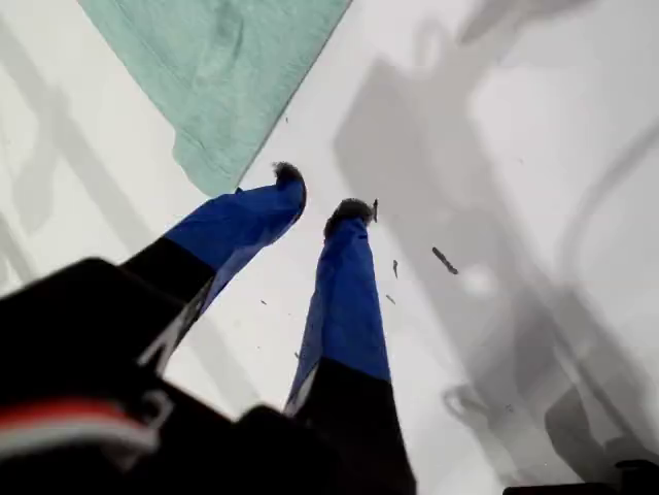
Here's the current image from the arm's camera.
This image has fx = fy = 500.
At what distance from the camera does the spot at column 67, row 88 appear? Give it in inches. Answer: Looks like 13.0 in.
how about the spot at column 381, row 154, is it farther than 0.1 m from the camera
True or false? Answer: True
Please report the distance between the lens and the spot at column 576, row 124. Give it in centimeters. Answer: About 18.7 cm.
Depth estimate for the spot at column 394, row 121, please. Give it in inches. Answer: The camera is 8.7 in from the spot at column 394, row 121.
